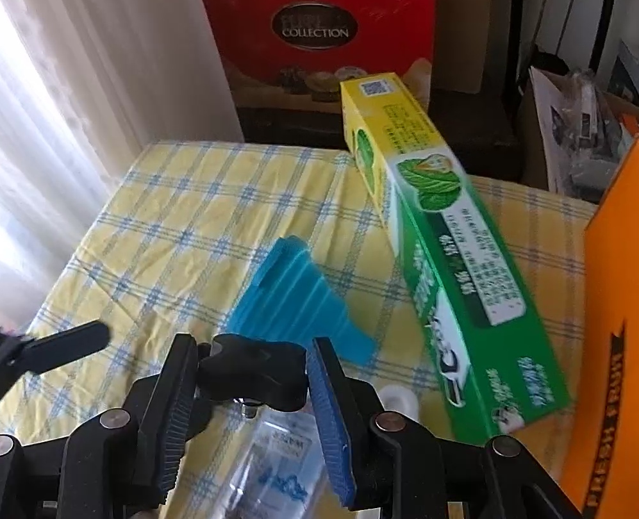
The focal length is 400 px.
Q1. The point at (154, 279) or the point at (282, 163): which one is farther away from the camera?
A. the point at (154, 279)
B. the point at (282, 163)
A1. B. the point at (282, 163)

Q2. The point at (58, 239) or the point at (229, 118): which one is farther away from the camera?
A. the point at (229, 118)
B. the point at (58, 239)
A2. A. the point at (229, 118)

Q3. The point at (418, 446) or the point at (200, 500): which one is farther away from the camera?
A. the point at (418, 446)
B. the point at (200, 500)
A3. B. the point at (200, 500)

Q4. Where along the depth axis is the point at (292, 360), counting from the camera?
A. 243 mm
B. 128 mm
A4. B. 128 mm

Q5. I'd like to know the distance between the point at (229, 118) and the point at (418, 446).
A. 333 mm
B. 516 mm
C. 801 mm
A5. B. 516 mm

